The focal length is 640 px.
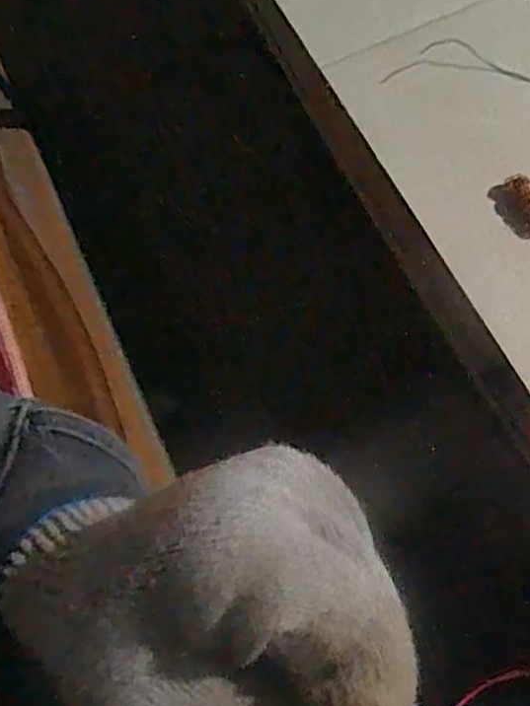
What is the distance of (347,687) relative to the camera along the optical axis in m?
0.129

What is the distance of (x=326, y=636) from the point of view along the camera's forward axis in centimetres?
13.5

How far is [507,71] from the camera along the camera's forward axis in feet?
1.997

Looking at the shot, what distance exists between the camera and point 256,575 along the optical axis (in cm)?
14.1

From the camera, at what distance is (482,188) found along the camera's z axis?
57.1 cm

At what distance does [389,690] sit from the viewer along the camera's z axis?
133 millimetres

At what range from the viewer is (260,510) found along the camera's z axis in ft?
0.497
